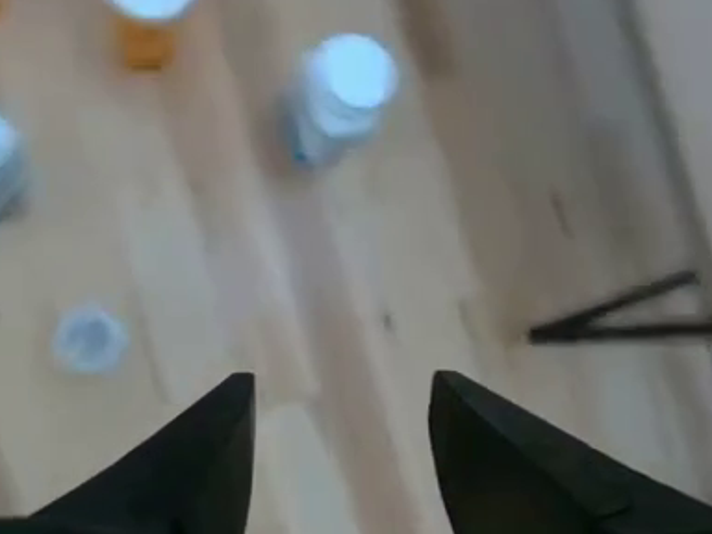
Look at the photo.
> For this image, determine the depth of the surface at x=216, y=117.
Roughly 363 mm.
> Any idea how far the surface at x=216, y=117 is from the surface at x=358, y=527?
Roughly 264 mm.
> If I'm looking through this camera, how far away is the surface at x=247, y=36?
Roughly 377 mm.
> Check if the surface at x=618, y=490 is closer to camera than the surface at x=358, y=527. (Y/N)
Y.
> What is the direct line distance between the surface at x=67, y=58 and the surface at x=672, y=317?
Roughly 450 mm.
